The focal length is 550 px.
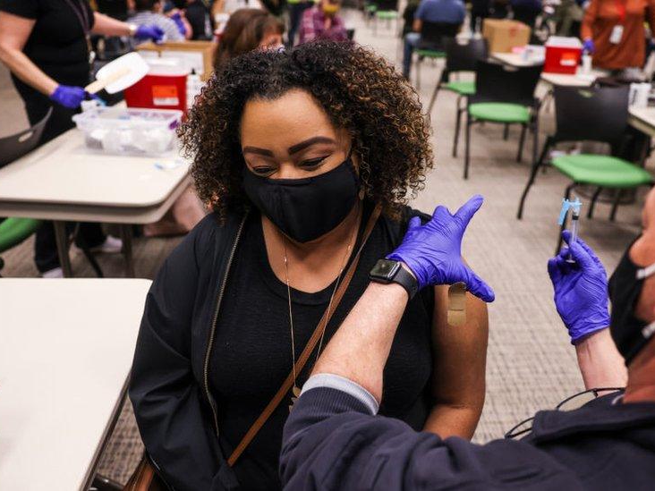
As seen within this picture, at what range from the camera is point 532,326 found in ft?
8.28

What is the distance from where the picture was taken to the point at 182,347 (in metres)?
1.13

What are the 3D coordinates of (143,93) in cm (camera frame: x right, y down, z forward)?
(-86, -71, 267)

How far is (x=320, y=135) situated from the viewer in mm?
1053

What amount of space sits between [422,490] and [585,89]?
10.9 ft

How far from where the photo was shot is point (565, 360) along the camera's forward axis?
7.58 ft

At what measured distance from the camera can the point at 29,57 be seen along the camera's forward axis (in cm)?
274

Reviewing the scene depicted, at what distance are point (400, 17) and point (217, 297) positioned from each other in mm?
11803

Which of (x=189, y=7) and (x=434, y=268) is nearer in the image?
(x=434, y=268)

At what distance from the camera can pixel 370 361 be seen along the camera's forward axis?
0.82m

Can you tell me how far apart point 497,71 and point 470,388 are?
3543mm

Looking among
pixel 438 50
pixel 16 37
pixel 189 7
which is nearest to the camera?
pixel 16 37

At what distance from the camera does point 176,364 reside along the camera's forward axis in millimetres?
1123

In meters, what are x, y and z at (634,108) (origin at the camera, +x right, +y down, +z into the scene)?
(1.95, -0.87, 3.38)

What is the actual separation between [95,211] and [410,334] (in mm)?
1288

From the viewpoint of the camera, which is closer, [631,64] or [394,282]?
[394,282]

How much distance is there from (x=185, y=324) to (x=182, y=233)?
5.51 ft

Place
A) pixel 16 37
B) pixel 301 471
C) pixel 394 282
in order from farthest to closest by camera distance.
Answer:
pixel 16 37
pixel 394 282
pixel 301 471

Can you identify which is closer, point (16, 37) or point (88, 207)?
point (88, 207)

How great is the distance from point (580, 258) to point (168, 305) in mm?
867

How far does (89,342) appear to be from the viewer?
1.25 metres

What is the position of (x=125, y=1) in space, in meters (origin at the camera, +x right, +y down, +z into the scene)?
(-2.04, -2.48, 5.78)

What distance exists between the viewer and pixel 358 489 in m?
0.60
